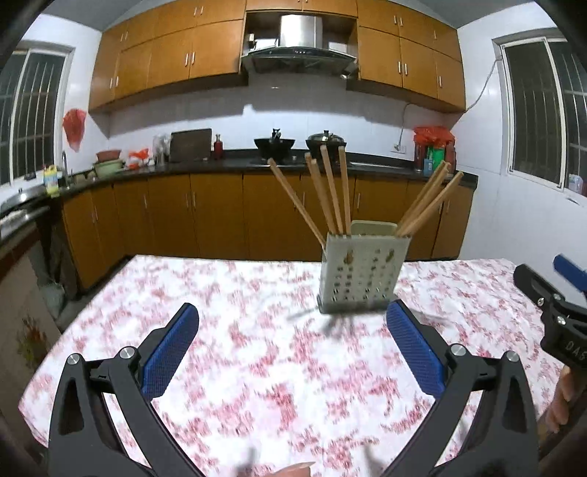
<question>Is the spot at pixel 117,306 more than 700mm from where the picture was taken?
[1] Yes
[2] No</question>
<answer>2</answer>
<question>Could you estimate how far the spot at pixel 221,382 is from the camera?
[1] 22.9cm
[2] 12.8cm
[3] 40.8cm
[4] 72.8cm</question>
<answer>1</answer>
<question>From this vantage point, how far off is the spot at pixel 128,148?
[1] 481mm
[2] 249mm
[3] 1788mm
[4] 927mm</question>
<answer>3</answer>
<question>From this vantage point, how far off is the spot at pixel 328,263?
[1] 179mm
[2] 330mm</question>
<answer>2</answer>
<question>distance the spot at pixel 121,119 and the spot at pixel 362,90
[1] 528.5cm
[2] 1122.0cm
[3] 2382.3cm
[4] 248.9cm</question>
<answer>4</answer>
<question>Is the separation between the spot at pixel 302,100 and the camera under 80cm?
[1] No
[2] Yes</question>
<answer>1</answer>
